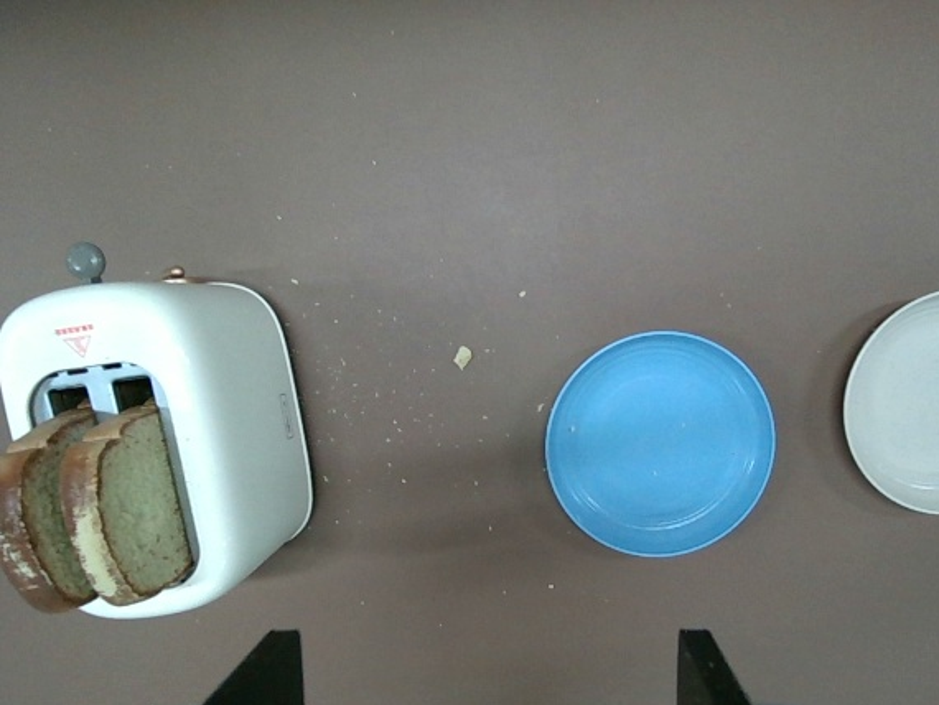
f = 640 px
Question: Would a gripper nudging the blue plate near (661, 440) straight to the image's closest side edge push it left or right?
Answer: Right

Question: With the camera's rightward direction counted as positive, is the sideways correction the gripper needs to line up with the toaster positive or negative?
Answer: Negative

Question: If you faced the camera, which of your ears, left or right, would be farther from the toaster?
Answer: Left

